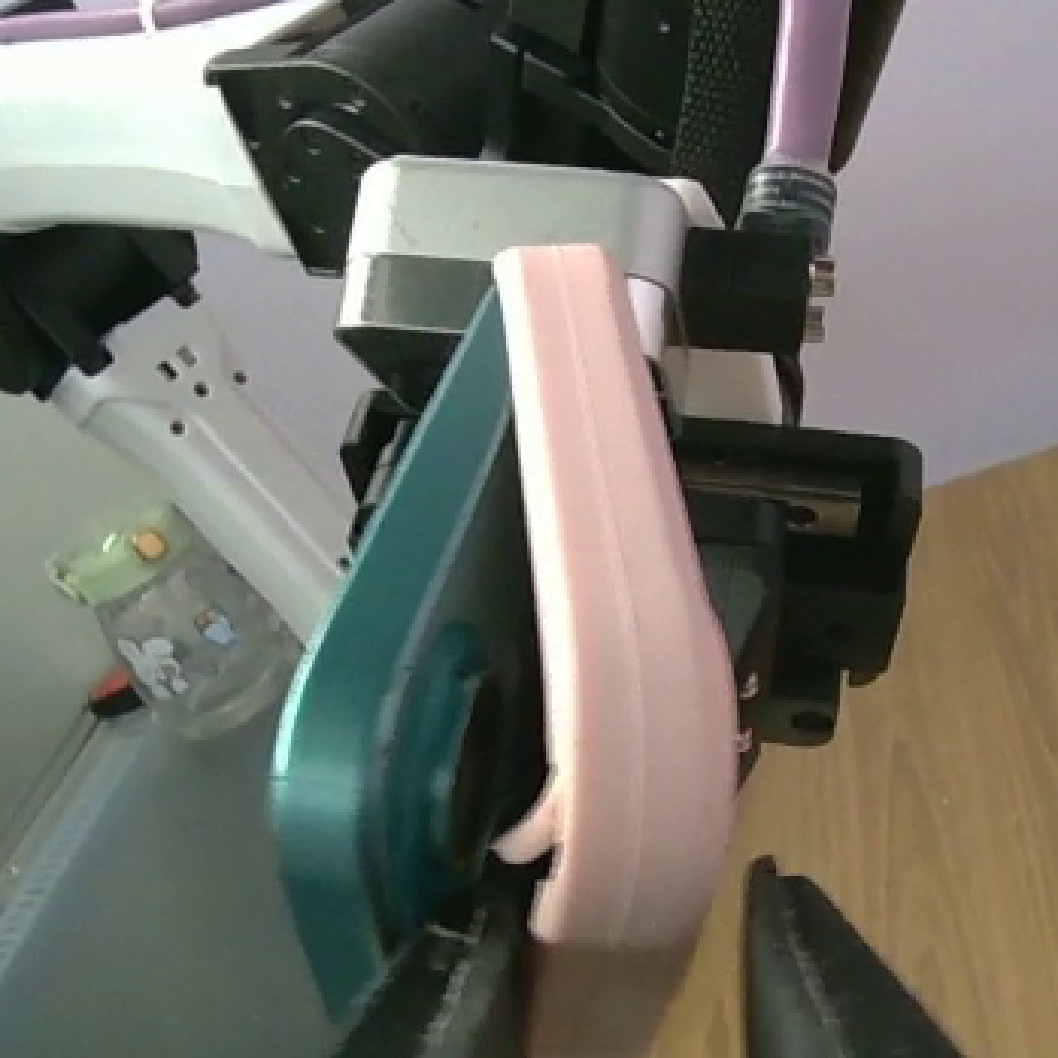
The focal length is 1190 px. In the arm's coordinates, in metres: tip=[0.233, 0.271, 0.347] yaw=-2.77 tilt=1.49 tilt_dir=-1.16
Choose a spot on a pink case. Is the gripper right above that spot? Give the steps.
Pink case: at (632, 820)
Spot straight below the gripper: (638, 945)
Offset right in the image ≈ 0.007 m
Offset up in the image ≈ -0.006 m (measured parallel to the ground, though from here the point appears above the landing spot)
Image right, in the arm's axes = (cos(yaw), sin(yaw)) = (cos(-2.77), sin(-2.77)) = (-0.932, -0.363)
Image up, in the arm's axes = (-sin(yaw), cos(yaw)) = (0.363, -0.932)
Move = offset right * image right + offset up * image up = 0.007 * (-0.932, -0.363) + (-0.006) * (0.363, -0.932) = (-0.009, 0.003) m
Goal = tip + move = (0.233, 0.271) + (-0.009, 0.003) = (0.224, 0.274) m
Distance to move = sqrt((-0.009)^2 + 0.003^2) = 0.009 m
Lined up (within 0.02 m)? 0.009 < 0.02, so yes
